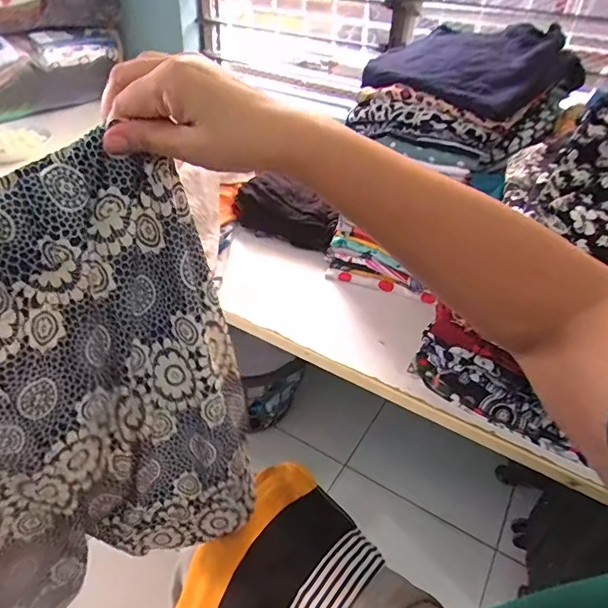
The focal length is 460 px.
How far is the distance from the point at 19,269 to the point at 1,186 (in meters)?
0.050

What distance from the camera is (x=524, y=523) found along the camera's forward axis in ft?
3.434

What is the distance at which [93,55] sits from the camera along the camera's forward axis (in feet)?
3.958

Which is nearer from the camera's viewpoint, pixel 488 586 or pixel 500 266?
pixel 500 266

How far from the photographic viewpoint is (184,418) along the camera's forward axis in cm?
42.2

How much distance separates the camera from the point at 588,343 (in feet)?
0.969

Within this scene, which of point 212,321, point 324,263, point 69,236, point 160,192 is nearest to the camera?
point 69,236

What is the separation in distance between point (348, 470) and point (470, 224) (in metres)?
1.034

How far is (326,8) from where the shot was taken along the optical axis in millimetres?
1300

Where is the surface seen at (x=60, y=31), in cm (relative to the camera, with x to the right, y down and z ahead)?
(-61.8, -69.0, 116.9)

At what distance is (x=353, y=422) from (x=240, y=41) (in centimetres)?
111.2

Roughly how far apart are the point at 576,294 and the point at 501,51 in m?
0.412

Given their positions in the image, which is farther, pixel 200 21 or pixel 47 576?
pixel 200 21

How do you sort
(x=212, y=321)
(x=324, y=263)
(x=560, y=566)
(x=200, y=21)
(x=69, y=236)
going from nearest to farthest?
1. (x=69, y=236)
2. (x=212, y=321)
3. (x=324, y=263)
4. (x=560, y=566)
5. (x=200, y=21)

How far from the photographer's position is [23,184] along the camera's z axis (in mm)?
271

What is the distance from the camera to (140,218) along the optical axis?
1.105ft

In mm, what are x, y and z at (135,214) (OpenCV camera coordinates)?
(-119, -63, 327)

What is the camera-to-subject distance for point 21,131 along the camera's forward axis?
96.6 centimetres

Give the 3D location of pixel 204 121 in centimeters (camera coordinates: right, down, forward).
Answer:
(-6.0, -10.9, 27.7)

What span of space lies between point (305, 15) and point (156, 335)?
1.331 metres

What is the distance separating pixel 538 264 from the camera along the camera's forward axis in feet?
0.963
